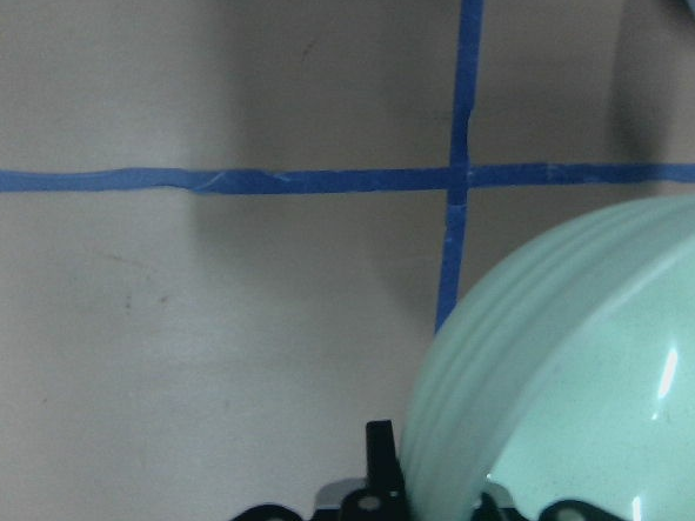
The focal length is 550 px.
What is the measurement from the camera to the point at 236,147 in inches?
9.76

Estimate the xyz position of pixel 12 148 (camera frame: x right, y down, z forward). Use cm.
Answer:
(-14.0, -4.7, 23.1)

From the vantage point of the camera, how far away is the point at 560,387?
16.7cm

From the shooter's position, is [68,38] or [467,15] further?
[467,15]

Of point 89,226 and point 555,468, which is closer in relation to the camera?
point 555,468

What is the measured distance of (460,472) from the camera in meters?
0.111

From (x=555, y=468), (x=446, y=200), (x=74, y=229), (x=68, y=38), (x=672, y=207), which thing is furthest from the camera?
(x=446, y=200)

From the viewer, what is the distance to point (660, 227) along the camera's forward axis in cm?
12.1

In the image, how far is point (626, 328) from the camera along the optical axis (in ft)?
0.544

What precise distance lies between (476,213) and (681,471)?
0.143 meters

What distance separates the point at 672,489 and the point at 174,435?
0.222 metres

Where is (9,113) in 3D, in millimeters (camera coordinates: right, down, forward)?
(-139, -61, 227)

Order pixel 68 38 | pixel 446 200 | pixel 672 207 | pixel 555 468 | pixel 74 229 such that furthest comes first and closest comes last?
pixel 446 200 → pixel 74 229 → pixel 68 38 → pixel 555 468 → pixel 672 207

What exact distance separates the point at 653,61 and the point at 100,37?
25.3 cm

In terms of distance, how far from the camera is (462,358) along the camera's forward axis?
0.409 ft

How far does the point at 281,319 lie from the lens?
0.273 m

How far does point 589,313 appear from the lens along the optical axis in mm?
105

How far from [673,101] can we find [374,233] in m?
0.163

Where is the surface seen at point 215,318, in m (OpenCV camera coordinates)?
(-0.064, 0.028, 0.266)

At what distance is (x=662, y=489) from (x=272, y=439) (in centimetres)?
18.3

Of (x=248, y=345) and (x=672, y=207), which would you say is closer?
(x=672, y=207)

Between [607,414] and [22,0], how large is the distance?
26.4 cm

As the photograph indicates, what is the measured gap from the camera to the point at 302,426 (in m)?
0.292
